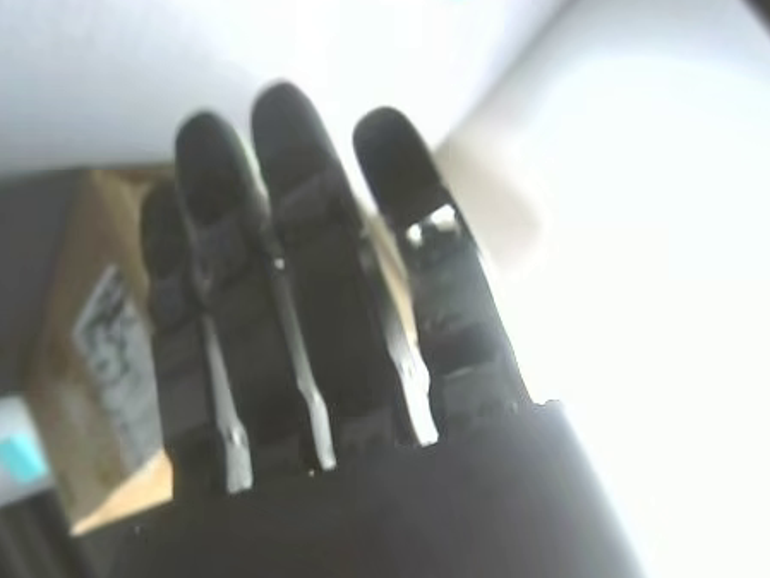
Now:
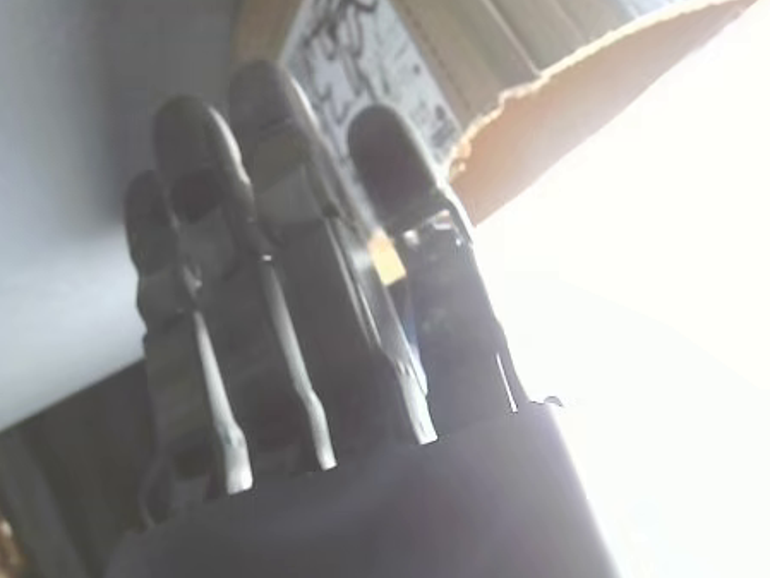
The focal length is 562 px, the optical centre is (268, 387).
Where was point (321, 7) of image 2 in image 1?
[101, 308]
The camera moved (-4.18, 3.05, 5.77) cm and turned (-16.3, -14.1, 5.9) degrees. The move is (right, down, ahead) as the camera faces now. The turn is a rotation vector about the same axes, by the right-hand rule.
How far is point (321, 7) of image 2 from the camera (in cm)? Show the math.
Match in image 1: (101, 308)
Lens distortion: small
Without the rotation = (101, 308) rotated by (16.3, 14.1, -5.9) degrees = (221, 152)
Disparity in y = 152 − 7 = 145 px
Pixels from centre = 152 − 387 = -235 px
Depth = (focal length × move down − pixels from centre × move ahead) / disparity = (562 × 3.05 − (-235) × 5.77) / 145 = (1714.1 − (-1355.95)) / 145 = 3070.05 / 145 = 21.2 cm
